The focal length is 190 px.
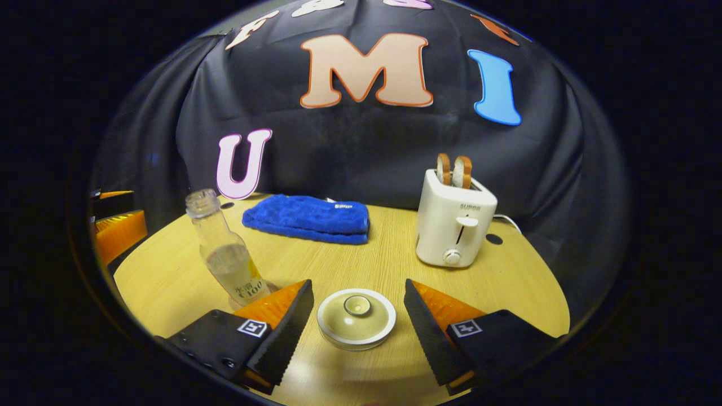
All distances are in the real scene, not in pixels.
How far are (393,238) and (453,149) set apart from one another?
1.116 ft

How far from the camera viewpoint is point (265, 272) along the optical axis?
0.296 m

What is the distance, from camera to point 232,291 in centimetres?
16.1

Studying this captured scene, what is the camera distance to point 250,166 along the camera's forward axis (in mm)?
578

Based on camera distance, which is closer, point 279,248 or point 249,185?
point 279,248

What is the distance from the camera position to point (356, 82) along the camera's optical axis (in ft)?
1.310

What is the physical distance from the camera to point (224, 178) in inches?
22.70

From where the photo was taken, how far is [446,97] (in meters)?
0.383

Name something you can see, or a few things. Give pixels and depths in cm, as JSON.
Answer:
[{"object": "light wooden table", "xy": [366, 254], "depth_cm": 37.5}, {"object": "folded blue towel", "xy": [307, 219], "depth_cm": 44.4}, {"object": "white toaster", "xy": [454, 225], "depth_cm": 27.7}]

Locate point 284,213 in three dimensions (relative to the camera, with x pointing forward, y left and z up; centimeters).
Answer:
(46.4, 21.3, -1.8)

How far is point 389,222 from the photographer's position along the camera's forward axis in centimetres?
51.0

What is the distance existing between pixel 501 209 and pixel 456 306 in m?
0.551

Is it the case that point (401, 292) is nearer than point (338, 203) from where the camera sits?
Yes

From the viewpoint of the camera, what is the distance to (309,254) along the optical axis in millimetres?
365

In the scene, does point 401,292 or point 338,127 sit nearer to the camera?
point 401,292

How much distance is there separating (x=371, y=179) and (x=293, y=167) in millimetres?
290

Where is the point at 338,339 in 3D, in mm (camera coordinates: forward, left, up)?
(143, 25, -157)

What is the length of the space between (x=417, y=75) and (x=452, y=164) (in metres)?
0.324
